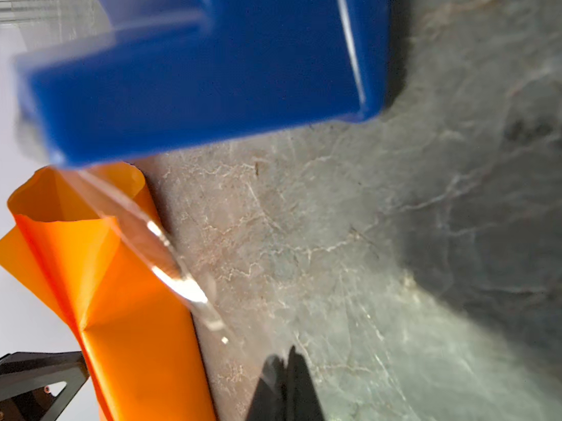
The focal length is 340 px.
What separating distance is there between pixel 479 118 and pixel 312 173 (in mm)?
53

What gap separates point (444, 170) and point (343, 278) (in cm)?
5.3

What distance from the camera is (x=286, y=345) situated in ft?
0.56

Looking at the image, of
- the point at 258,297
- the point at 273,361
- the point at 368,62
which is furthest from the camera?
the point at 258,297

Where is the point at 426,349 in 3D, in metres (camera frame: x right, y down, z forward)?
(0.040, 0.036, 0.098)

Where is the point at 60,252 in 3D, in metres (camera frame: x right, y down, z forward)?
(-0.138, 0.024, 0.220)

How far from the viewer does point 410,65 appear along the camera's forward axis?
71 millimetres

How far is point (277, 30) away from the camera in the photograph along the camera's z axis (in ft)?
0.17

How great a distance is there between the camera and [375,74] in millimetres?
66

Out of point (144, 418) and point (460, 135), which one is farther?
point (144, 418)

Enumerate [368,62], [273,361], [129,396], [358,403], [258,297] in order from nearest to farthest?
1. [368,62]
2. [273,361]
3. [358,403]
4. [258,297]
5. [129,396]

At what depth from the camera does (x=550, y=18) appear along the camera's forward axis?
5.1 cm

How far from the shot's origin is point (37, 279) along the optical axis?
0.22 m

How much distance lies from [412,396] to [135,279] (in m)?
0.19

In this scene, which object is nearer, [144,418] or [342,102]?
[342,102]

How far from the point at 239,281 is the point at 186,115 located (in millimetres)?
146

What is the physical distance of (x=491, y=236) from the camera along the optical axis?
72 millimetres

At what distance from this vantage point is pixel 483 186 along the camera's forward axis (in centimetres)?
6.9

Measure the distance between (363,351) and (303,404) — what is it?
0.05m

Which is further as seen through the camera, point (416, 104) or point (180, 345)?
point (180, 345)

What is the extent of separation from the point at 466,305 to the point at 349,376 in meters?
0.07

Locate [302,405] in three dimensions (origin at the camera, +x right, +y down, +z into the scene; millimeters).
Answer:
(5, 38, 76)

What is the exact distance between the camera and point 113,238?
0.22 metres
